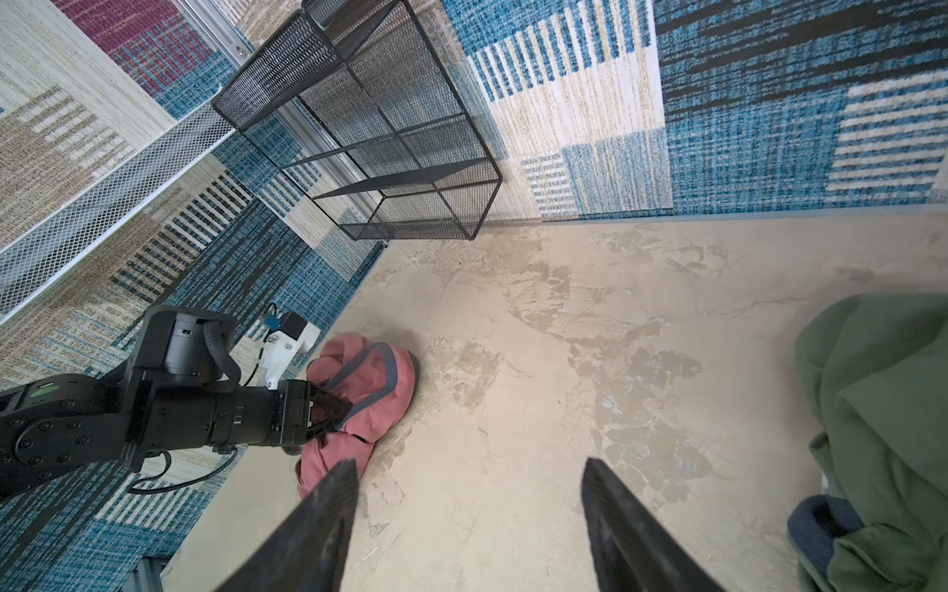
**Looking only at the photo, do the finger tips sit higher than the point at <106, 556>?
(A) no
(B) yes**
B

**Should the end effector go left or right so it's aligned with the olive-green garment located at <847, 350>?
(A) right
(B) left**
A

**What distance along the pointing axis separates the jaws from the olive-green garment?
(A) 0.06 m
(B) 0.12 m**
B

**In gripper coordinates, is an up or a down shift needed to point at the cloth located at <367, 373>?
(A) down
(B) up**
A

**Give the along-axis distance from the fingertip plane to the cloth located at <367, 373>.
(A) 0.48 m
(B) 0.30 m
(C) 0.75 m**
B

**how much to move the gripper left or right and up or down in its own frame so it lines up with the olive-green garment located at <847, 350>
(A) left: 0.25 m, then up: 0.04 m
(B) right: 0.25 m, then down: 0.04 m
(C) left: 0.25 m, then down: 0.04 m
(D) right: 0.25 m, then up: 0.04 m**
B

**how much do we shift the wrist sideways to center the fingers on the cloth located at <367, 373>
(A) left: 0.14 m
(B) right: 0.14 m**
A

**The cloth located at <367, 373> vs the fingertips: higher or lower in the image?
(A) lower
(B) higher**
B

